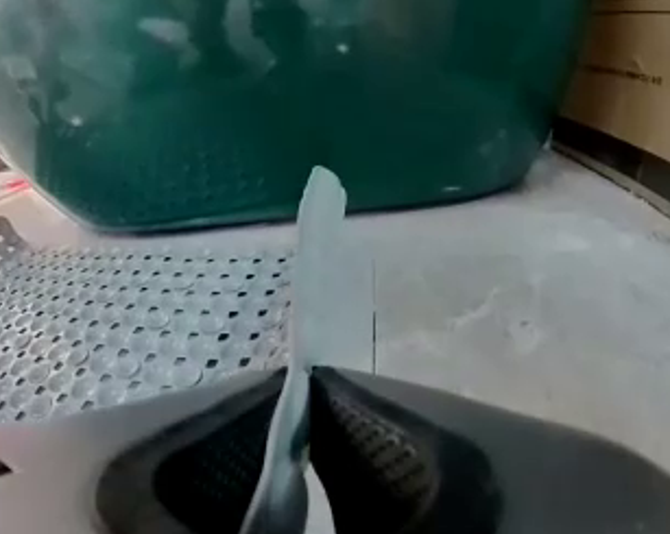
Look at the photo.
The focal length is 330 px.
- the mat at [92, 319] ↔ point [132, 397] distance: 11.6 centimetres
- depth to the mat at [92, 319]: 27.9 centimetres
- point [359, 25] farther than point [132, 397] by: 4.2 centimetres
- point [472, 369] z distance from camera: 23.4 centimetres
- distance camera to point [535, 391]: 21.2 centimetres
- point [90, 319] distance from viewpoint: 28.0 centimetres
